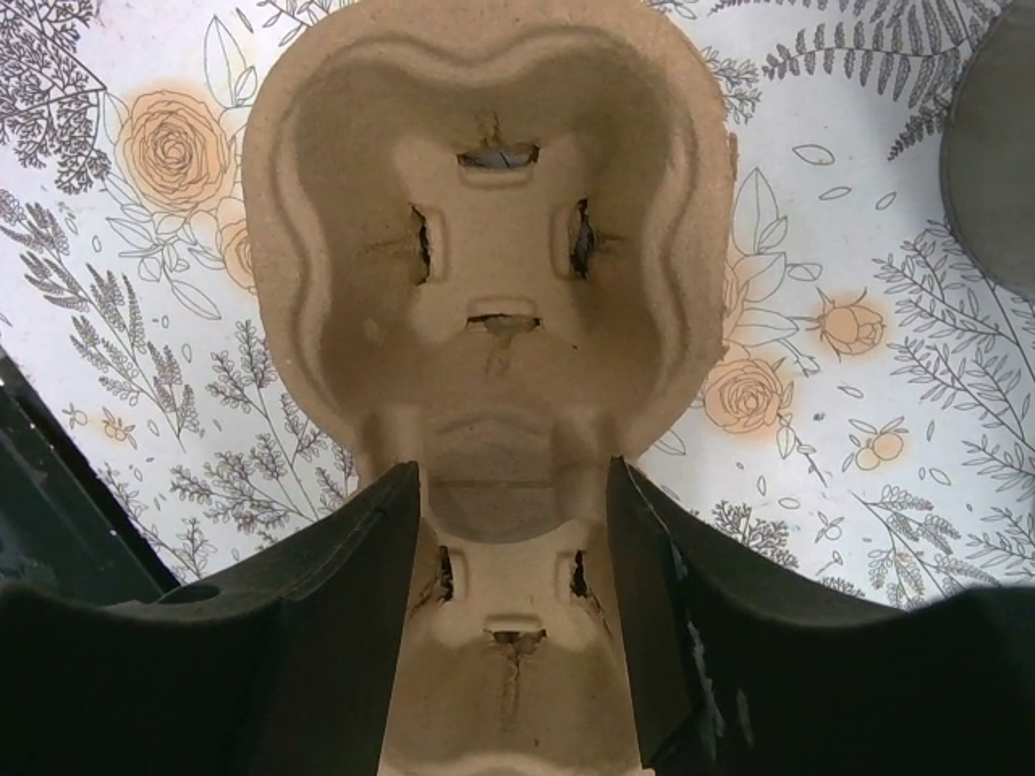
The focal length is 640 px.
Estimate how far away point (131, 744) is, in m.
0.046
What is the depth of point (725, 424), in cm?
21.8
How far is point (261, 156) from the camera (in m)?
0.133
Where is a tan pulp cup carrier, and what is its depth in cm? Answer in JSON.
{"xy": [490, 181], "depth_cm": 17.0}
